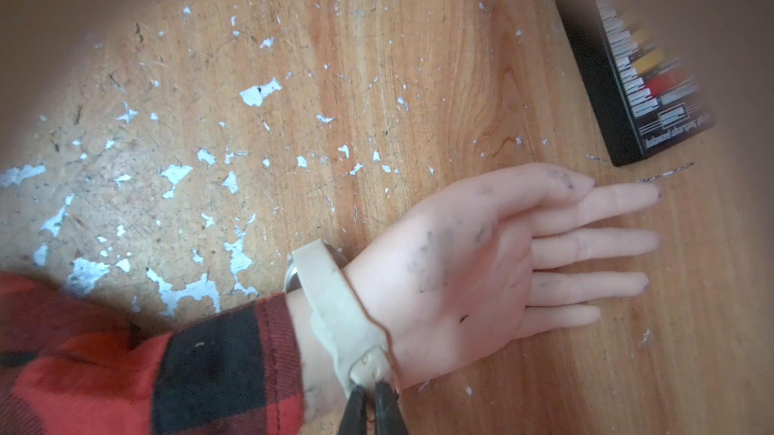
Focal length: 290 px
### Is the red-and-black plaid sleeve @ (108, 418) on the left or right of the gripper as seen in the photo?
left

